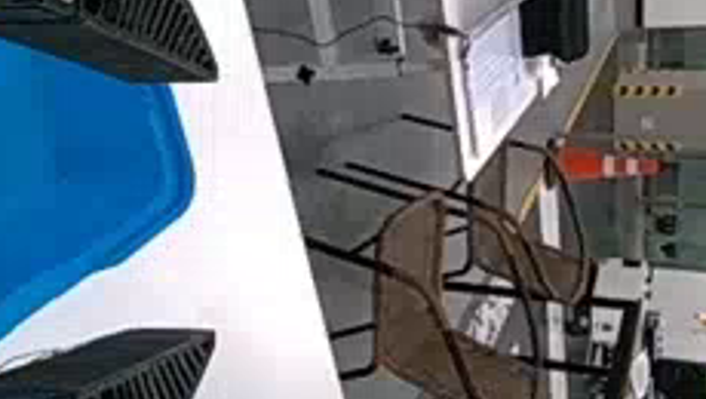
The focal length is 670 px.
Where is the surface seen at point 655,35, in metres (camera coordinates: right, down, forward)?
(4.432, -2.419, 9.275)

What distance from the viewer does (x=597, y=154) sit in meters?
4.770

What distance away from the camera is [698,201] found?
9.279 m

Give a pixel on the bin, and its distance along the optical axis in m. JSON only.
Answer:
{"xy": [47, 164], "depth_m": 0.419}

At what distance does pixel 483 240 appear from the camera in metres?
2.170

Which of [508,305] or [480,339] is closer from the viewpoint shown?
[480,339]

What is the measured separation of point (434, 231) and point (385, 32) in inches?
35.37

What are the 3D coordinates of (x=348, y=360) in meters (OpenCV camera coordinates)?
(-0.009, 0.563, 2.332)

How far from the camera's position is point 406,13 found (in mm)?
2684

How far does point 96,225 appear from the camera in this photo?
0.389 meters

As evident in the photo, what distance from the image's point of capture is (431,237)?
185.8 centimetres

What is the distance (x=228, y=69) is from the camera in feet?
1.857

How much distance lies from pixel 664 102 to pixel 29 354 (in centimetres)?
820.5

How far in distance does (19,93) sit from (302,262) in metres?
0.332

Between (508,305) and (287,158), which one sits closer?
(287,158)

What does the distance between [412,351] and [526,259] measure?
1.898 feet

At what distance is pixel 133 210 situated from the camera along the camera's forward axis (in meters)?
0.402
